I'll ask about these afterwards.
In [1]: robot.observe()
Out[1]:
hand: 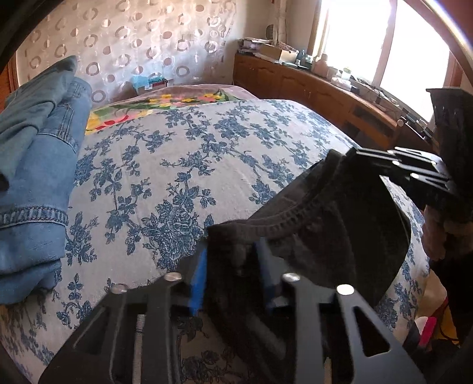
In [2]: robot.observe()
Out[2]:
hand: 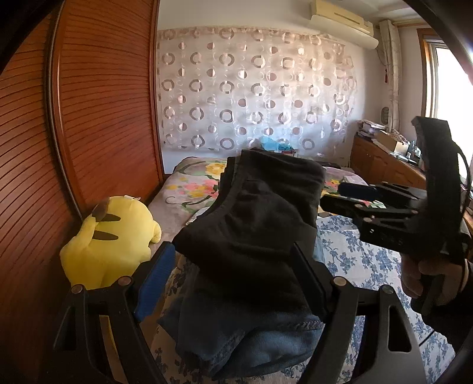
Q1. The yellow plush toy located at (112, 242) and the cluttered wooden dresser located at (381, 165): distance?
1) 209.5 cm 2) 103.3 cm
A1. 1

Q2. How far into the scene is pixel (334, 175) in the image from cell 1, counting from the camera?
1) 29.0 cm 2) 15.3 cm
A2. 2

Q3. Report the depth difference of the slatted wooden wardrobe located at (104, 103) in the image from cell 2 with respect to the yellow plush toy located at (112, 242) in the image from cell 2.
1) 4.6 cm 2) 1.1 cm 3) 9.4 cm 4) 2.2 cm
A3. 3

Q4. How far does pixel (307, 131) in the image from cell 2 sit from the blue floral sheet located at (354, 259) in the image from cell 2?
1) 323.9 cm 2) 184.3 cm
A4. 2

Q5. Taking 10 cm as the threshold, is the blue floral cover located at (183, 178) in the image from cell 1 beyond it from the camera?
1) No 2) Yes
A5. 2

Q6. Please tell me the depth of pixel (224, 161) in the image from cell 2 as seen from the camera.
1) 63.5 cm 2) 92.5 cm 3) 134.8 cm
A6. 3

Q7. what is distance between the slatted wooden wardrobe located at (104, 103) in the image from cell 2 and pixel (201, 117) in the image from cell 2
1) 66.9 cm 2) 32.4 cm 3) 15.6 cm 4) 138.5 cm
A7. 4

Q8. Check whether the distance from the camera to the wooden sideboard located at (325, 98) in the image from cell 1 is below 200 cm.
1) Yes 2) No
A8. 1

